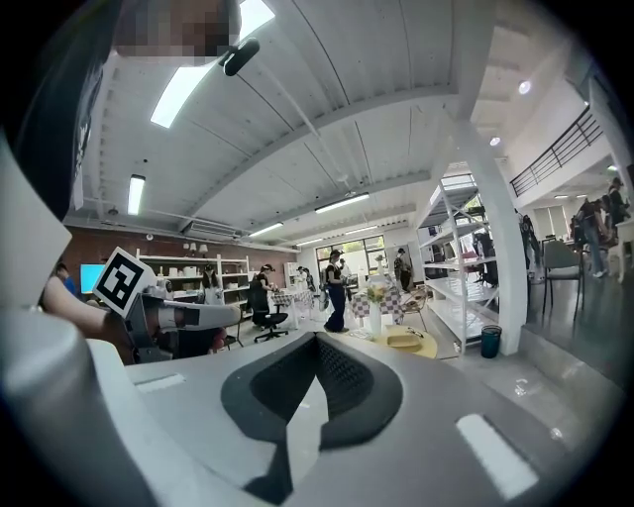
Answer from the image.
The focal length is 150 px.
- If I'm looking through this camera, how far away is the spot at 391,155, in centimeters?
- 207.4 cm.
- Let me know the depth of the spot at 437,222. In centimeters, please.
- 254.5 cm.
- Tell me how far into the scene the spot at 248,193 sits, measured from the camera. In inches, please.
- 105.1 in.
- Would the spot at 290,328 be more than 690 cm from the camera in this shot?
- No.
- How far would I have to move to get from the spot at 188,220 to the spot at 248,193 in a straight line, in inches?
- 66.4 in.
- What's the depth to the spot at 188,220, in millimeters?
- 2802 mm.
